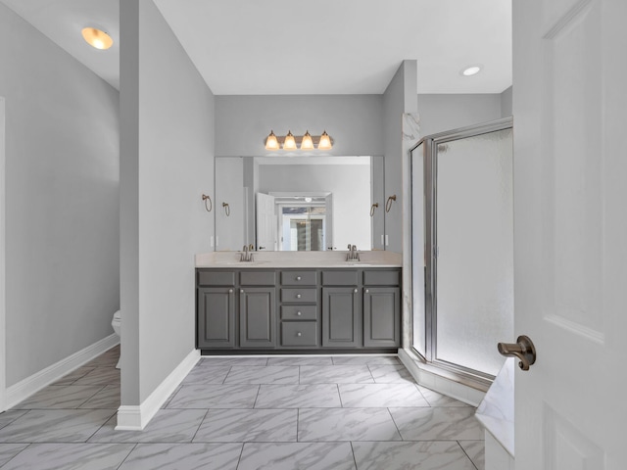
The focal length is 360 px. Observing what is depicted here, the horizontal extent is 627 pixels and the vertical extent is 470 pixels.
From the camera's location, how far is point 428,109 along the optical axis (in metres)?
3.81

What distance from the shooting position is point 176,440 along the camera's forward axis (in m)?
2.01

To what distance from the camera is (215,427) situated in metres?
2.15

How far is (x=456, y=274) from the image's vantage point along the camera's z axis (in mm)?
2623

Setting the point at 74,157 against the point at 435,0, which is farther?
the point at 74,157

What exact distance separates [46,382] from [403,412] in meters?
2.61

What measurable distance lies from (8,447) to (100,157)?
2.44 m

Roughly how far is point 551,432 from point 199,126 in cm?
332

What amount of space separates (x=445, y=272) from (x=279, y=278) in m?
1.50

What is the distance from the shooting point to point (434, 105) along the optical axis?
3.81 m

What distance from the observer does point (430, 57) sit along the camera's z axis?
120 inches

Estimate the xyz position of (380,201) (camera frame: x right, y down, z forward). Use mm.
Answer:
(697, -351, 3744)

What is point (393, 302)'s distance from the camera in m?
3.37

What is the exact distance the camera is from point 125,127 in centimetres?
211

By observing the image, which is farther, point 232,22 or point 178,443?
point 232,22

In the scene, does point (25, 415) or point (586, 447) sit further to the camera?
point (25, 415)

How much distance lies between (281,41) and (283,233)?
183 cm

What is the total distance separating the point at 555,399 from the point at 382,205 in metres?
3.11

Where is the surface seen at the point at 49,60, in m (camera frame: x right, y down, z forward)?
(-2.04, -1.35, 2.79)

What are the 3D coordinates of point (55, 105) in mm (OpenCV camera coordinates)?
(-2040, -1026, 2850)

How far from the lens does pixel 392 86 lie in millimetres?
3498

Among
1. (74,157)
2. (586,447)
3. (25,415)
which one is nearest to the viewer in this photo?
(586,447)

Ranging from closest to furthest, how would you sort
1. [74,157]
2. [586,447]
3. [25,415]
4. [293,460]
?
1. [586,447]
2. [293,460]
3. [25,415]
4. [74,157]
